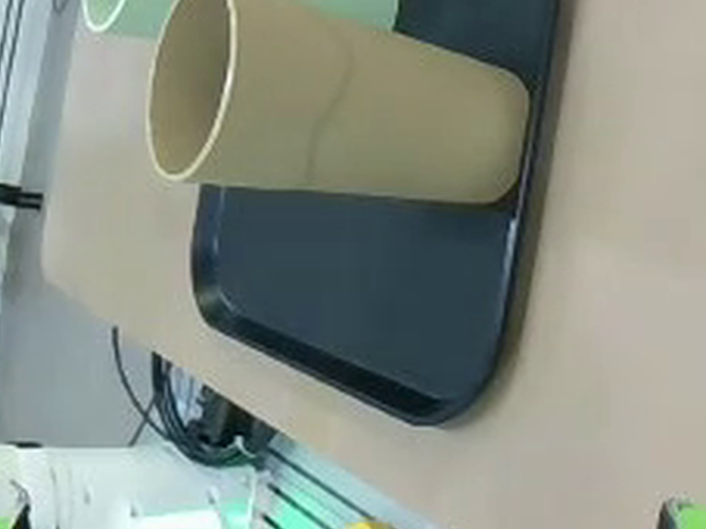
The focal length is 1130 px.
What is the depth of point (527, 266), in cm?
50.2
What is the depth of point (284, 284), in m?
0.689
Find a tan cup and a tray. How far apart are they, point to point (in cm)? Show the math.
Tan cup: pixel (275, 91), depth ≈ 42.7 cm
Tray: pixel (371, 294), depth ≈ 60.5 cm
Difference in the image plane ≈ 9.8 cm
Depth difference = 60.5 - 42.7 = 17.8 cm
Straight-line distance = √(difference in the image plane² + depth difference²) = √(9.8² + 17.8²) = 20.3 cm
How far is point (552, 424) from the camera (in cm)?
47.7
